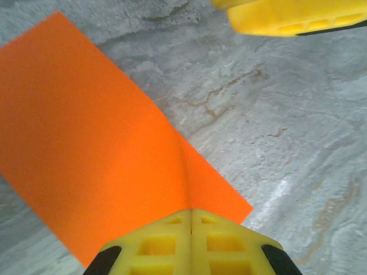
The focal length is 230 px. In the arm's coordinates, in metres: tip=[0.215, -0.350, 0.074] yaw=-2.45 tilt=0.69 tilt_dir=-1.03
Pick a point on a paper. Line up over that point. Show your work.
Paper: at (86, 143)
Spot straight below the gripper: (178, 211)
Offset right in the image ≈ -0.063 m
Offset up in the image ≈ 0.043 m
Image right, in the arm's axes = (cos(yaw), sin(yaw)) = (cos(-2.45), sin(-2.45)) = (-0.770, -0.638)
Image up, in the arm's axes = (-sin(yaw), cos(yaw)) = (0.638, -0.770)
Move = offset right * image right + offset up * image up = -0.063 * (-0.770, -0.638) + 0.043 * (0.638, -0.770) = (0.076, 0.007) m
New position = tip + move = (0.215, -0.350) + (0.076, 0.007) = (0.291, -0.343) m
Distance to move = sqrt(0.076^2 + 0.007^2) = 0.076 m
Lined up to begin with (within 0.02 m)? 0.076 >= 0.02, so no
